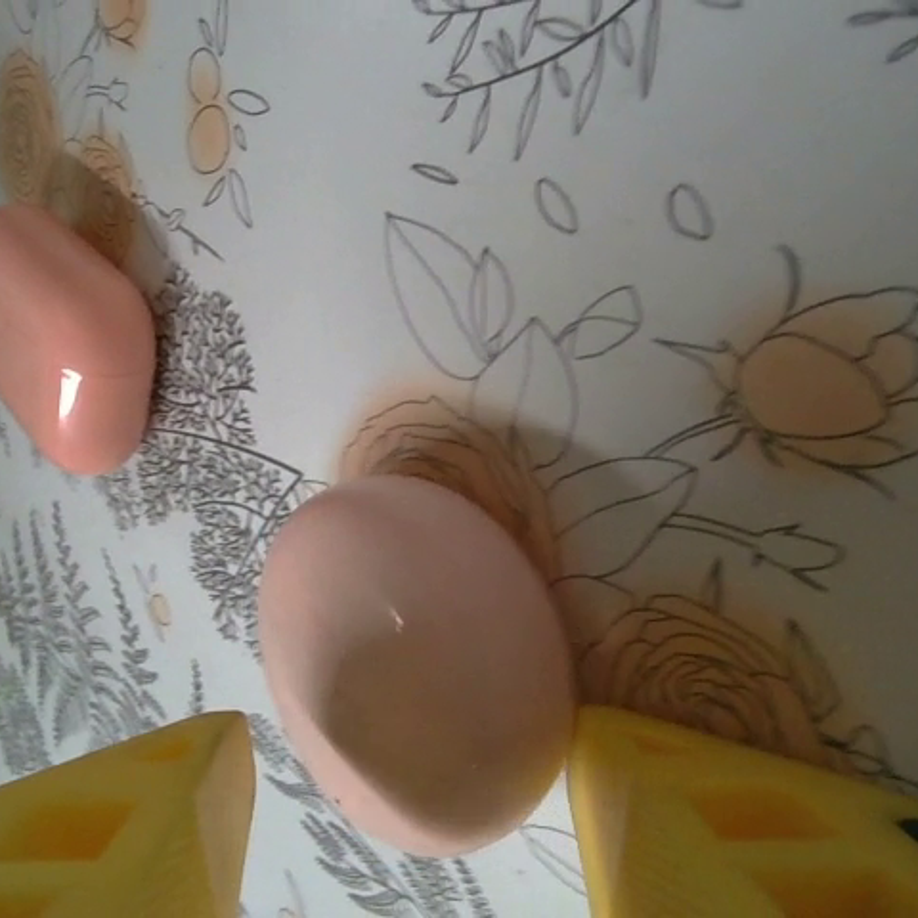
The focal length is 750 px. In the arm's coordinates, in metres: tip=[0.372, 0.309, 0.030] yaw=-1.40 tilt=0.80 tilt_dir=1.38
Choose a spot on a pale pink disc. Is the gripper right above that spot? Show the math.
Pale pink disc: at (415, 660)
Going straight down, the gripper lands at: (411, 743)
Gap right in the image ≈ 0.006 m
Gap up in the image ≈ 0.014 m
Image right, in the arm's axes = (cos(yaw), sin(yaw)) = (cos(-1.40), sin(-1.40)) = (0.170, -0.985)
Image up, in the arm's axes = (-sin(yaw), cos(yaw)) = (0.985, 0.170)
Move = gap right · image right + gap up · image up = 0.006 · (0.170, -0.985) + 0.014 · (0.985, 0.170) = (0.015, -0.004) m
Target = tip + move = (0.372, 0.309) + (0.015, -0.004) = (0.387, 0.305) m
Distance to move = √(0.015² + (-0.004)²) = 0.016 m
Lined up (within 0.02 m)? 0.016 < 0.02, so yes
